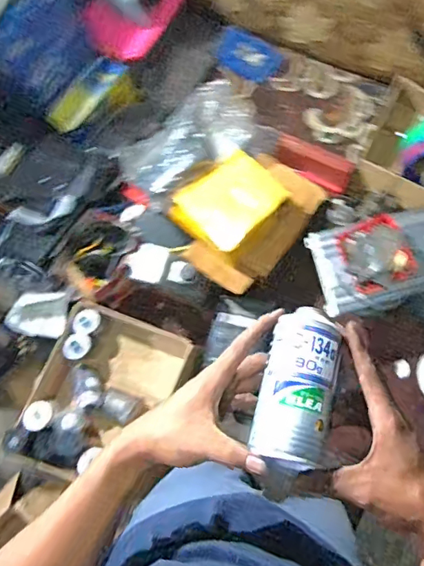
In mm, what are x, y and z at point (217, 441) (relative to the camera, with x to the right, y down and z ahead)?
(8, 129, 424)

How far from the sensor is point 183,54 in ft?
5.128

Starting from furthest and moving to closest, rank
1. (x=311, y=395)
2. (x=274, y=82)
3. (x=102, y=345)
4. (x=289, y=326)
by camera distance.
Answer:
(x=274, y=82) > (x=102, y=345) > (x=289, y=326) > (x=311, y=395)

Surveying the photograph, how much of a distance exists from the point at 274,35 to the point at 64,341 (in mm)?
1135

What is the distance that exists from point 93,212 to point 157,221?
17.1cm

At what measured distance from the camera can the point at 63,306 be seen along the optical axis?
1.450 m

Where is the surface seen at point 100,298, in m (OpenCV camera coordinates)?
(-0.287, 0.035, 1.382)

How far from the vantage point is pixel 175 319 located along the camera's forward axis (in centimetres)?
146.9

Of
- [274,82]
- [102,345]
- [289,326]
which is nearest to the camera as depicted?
[289,326]

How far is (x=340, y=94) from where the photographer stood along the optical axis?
161.0 cm

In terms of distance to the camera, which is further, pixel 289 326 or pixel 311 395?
pixel 289 326

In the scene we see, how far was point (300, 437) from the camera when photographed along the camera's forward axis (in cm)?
40.4

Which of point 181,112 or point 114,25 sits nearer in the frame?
point 181,112

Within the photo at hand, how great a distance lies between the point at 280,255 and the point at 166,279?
332mm

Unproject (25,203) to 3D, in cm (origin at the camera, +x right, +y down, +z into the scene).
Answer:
(-48.4, -21.9, 138.6)

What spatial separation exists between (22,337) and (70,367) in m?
0.162

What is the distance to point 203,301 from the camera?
1.338 metres

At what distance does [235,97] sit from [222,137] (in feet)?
1.396

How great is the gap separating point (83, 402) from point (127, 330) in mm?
212

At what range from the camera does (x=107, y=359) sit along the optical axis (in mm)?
1448

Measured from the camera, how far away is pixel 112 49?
4.809ft

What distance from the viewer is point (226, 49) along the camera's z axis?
1.591 m
